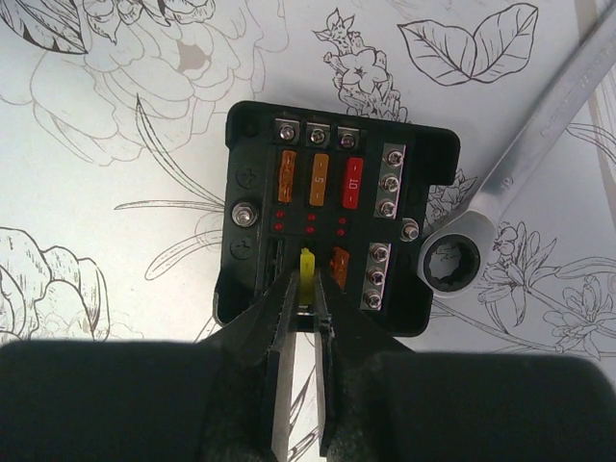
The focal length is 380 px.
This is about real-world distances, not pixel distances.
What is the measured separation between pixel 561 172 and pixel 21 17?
24.8 centimetres

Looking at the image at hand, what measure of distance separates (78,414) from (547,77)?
0.216 m

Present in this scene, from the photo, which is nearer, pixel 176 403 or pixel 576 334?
pixel 176 403

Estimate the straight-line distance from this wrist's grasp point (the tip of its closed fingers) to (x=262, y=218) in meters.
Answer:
0.027

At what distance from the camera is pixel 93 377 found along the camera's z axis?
0.104 ft

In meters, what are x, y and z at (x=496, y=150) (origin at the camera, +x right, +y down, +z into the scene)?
(0.090, -0.040, 0.182)

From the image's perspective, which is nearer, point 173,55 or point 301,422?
point 173,55

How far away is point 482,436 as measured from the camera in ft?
0.097

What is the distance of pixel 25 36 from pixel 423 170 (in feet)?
0.548

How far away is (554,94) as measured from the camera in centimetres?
17.2

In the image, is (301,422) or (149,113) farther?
(301,422)

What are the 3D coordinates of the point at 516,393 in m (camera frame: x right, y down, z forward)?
(0.017, 0.014, 0.032)

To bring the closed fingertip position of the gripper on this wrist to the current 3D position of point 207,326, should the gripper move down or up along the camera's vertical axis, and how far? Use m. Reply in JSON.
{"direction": "down", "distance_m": 0.027}

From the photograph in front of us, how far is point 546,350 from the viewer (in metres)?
0.209

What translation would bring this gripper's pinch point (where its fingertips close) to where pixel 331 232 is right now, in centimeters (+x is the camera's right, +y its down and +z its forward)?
(1.4, -1.8, 0.3)

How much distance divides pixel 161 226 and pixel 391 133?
0.106 metres

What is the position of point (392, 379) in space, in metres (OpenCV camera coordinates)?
(0.009, 0.017, 0.043)

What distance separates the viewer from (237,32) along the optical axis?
15.6cm

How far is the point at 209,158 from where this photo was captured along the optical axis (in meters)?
0.165

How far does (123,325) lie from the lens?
17.4cm

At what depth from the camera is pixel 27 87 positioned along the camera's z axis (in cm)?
15.0

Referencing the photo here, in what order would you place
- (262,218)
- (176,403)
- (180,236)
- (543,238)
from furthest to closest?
1. (543,238)
2. (180,236)
3. (262,218)
4. (176,403)

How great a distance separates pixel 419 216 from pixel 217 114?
0.319 feet

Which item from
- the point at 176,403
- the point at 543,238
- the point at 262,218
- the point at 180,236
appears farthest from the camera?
the point at 543,238

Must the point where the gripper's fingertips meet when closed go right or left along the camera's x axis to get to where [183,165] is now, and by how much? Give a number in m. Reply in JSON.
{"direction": "left", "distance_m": 0.050}

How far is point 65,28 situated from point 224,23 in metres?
0.062

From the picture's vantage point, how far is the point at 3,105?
0.150 meters
